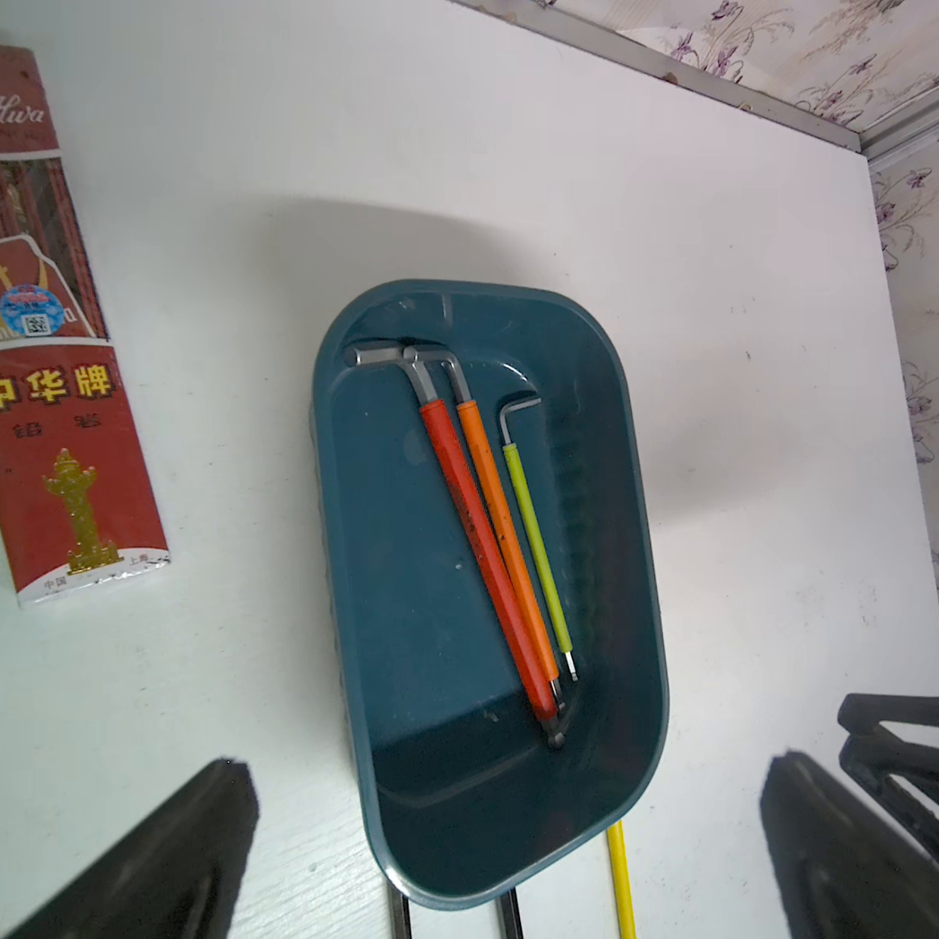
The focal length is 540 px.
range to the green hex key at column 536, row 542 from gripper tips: 9 inches
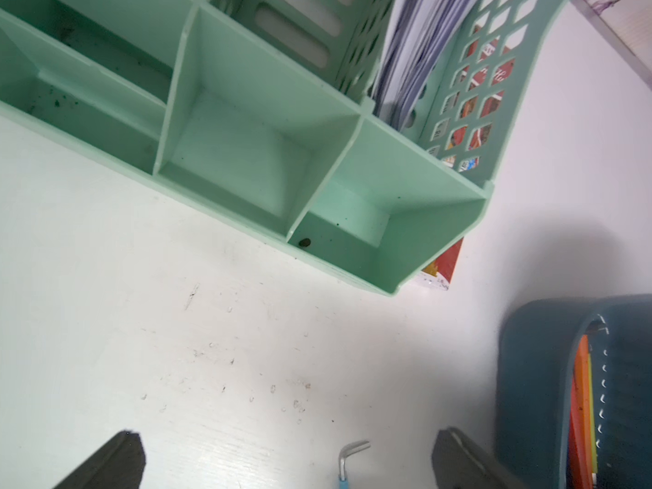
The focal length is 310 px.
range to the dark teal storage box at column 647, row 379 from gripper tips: 15 inches
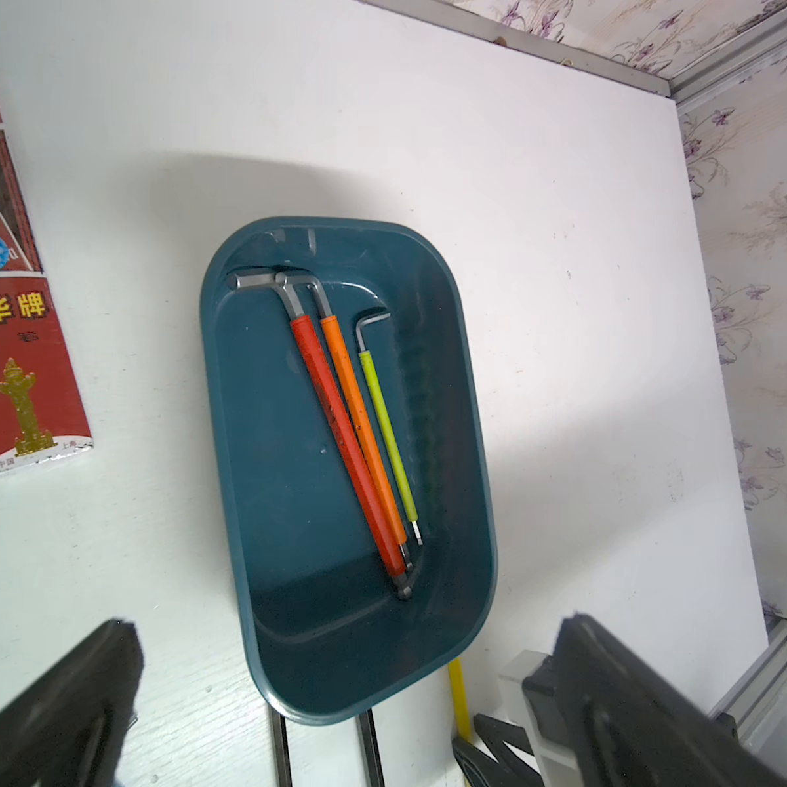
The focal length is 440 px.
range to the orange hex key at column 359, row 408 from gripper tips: 9 inches
